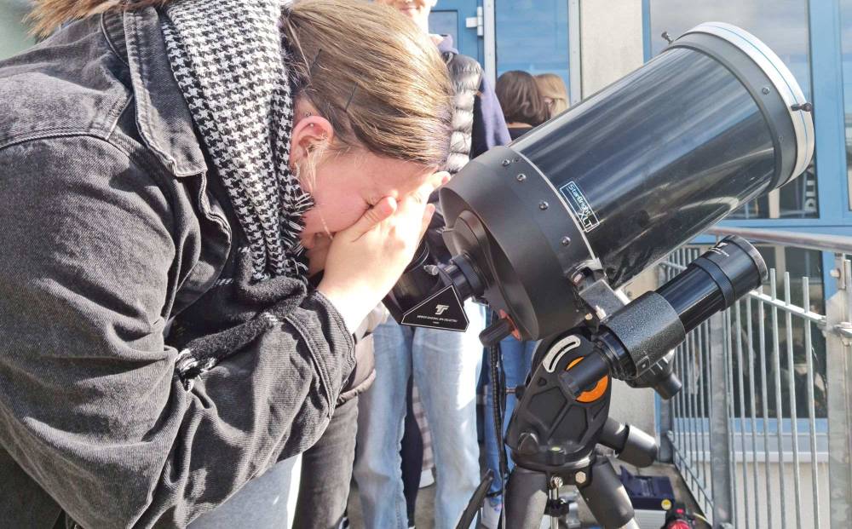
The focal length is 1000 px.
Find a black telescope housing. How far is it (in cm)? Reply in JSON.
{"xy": [624, 178], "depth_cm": 103.1}
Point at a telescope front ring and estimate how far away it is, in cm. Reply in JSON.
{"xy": [776, 78], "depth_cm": 106.4}
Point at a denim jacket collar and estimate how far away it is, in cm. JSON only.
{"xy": [157, 93], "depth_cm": 87.7}
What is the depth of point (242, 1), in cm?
93.7
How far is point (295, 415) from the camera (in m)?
0.91
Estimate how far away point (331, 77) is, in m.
0.95
